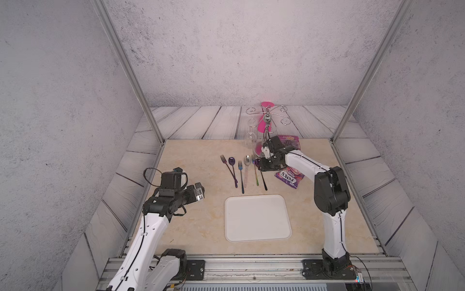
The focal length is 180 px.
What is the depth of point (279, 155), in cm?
74.8
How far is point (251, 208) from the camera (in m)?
0.919
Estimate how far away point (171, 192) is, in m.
0.588
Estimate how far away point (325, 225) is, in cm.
62.3
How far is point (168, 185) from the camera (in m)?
0.588
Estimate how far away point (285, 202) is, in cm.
93.4
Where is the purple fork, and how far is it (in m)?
(222, 158), 1.129 m
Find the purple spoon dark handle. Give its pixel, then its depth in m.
(231, 160), 1.109 m
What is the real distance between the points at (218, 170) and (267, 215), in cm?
37.4
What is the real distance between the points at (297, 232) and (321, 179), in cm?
41.0
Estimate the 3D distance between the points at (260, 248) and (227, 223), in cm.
18.7
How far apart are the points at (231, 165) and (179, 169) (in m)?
0.422
